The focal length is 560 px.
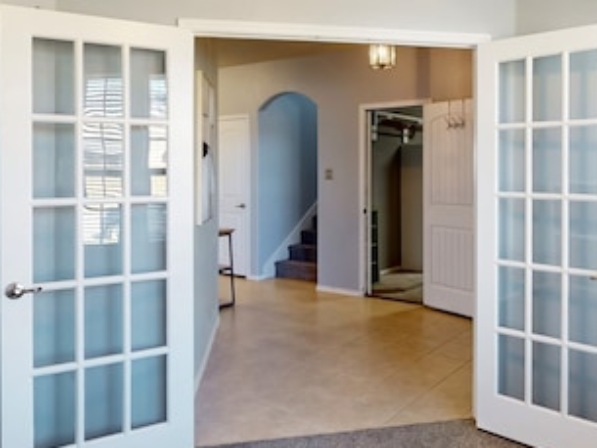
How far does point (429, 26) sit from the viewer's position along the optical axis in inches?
109

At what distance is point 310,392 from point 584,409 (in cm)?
164

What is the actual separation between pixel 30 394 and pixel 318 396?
1574 mm

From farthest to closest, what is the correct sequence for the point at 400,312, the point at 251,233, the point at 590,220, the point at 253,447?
1. the point at 251,233
2. the point at 400,312
3. the point at 253,447
4. the point at 590,220

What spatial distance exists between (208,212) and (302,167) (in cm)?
338

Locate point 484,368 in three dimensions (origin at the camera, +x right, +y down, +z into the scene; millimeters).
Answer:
(986, 756, 2897)

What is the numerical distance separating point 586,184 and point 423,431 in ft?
5.01

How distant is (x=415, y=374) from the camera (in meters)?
3.80

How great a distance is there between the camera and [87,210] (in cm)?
262

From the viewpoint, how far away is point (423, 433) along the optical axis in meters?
2.96

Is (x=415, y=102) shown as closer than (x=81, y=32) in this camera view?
No

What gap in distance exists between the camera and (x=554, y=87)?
8.30 feet

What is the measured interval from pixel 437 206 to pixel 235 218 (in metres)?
2.86

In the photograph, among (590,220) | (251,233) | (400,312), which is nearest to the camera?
(590,220)

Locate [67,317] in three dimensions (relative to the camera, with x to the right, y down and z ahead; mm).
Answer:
(-965, 389, 2708)

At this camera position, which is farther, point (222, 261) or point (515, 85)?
point (222, 261)

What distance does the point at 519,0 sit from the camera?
276cm

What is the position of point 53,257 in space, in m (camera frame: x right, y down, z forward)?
(-1.01, 0.12, 2.65)

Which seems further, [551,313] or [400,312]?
[400,312]

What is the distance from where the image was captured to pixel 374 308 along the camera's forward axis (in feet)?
18.6

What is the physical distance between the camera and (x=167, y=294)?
2.76 m

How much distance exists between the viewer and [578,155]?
246cm

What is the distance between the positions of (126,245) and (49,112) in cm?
65
